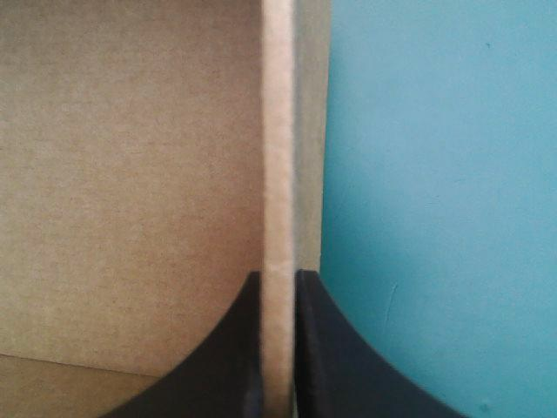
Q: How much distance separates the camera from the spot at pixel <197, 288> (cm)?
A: around 17.8 cm
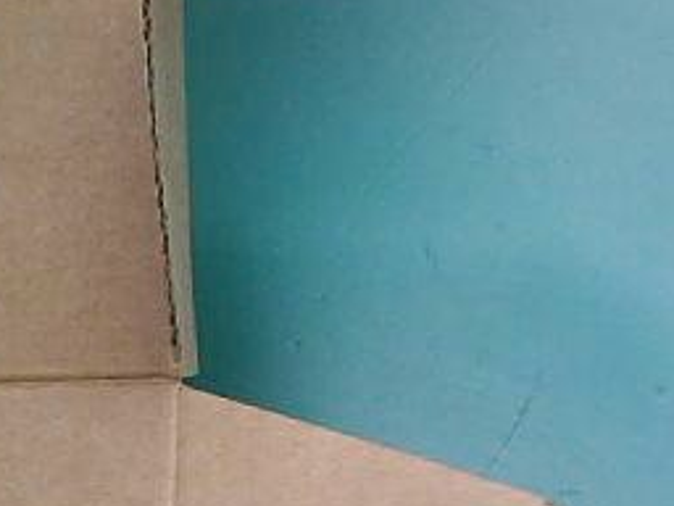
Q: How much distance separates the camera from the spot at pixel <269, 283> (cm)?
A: around 37.4 cm
